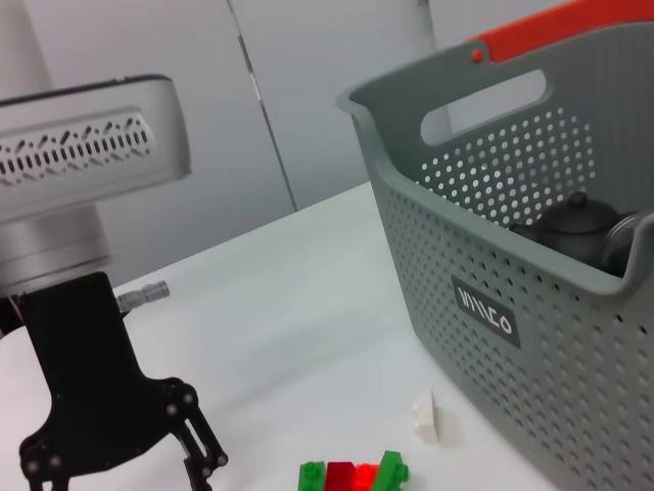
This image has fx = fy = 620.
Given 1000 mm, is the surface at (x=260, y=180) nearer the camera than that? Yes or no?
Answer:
yes
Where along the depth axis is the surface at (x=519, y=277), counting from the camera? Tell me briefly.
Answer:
Somewhere near 264 mm.
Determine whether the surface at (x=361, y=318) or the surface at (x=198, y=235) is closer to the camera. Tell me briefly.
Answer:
The nearer one is the surface at (x=361, y=318).
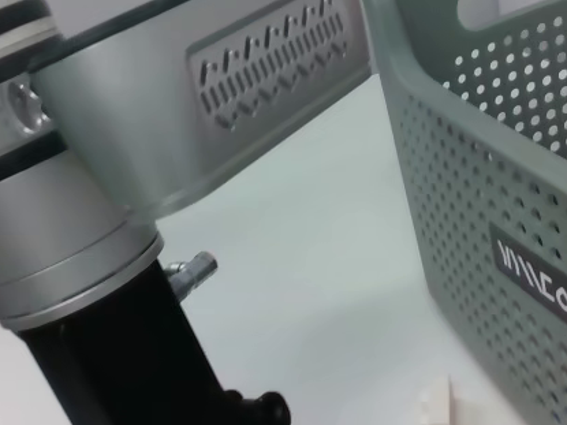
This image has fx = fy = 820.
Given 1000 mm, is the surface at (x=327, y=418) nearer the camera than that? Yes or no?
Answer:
yes
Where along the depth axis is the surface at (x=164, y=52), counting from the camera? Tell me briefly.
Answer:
Somewhere near 210 mm.
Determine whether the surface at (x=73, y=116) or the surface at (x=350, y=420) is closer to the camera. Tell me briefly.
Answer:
The nearer one is the surface at (x=73, y=116).
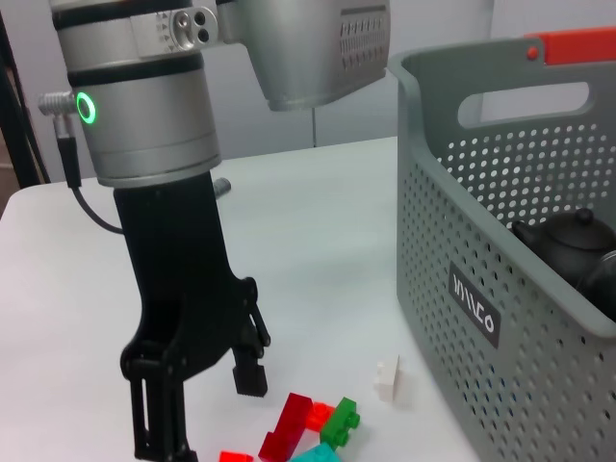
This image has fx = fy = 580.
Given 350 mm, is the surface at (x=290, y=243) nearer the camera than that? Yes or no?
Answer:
no
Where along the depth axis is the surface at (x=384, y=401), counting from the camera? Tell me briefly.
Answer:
Somewhere near 384 mm.
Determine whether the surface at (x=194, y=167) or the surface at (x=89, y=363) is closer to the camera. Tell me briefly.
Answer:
The nearer one is the surface at (x=194, y=167).
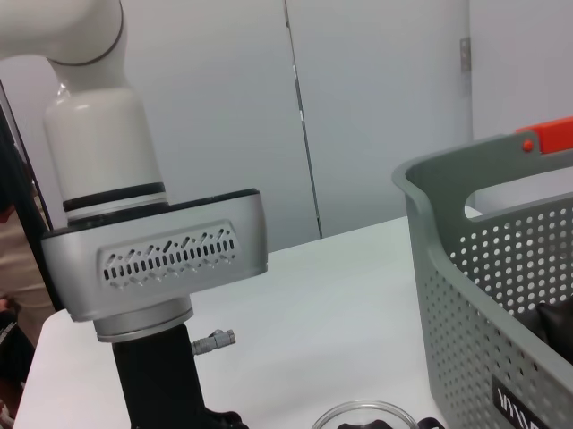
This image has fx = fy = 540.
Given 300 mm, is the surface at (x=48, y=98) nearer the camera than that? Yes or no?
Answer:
no
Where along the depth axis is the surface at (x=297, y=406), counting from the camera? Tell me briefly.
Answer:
Somewhere near 454 mm.
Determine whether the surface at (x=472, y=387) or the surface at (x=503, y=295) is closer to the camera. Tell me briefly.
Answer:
The nearer one is the surface at (x=472, y=387).
